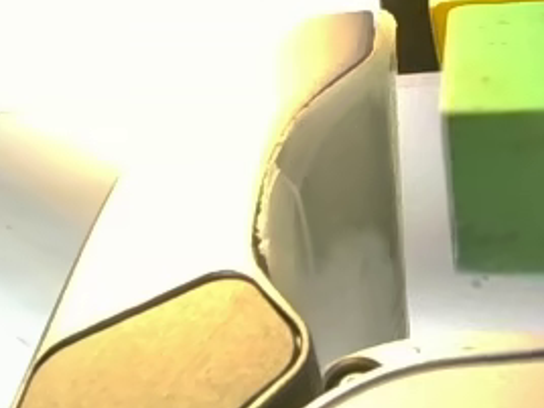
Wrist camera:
(1) What's the camera depth reading for the spot at [141, 384]? A rough figure will do.
Solution: 7 centimeters
(2) Measure the straight-line distance from the spot at [92, 74] to the spot at [1, 3]. A rough figure will do.
Solution: 4 centimeters
(3) If I'm looking through this camera, how far away is the spot at [1, 3]? A rough figure will do.
Solution: 29 centimeters
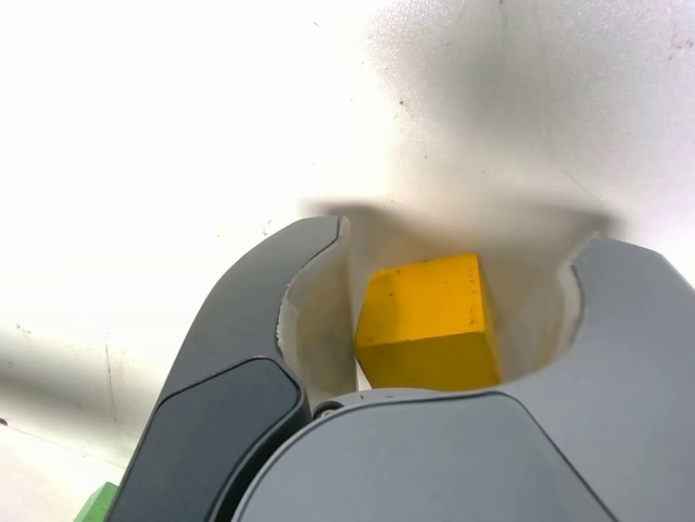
(4) What's the camera depth reading for the yellow cube at [426, 321]? A rough figure will do.
Solution: 13 centimeters
(5) Measure the straight-line distance from the yellow cube at [426, 321] to the spot at [589, 26]. A rough figure will do.
Solution: 9 centimeters
(6) If I'm looking through this camera, how far away is the spot at [589, 26]? A rough figure will do.
Solution: 10 centimeters
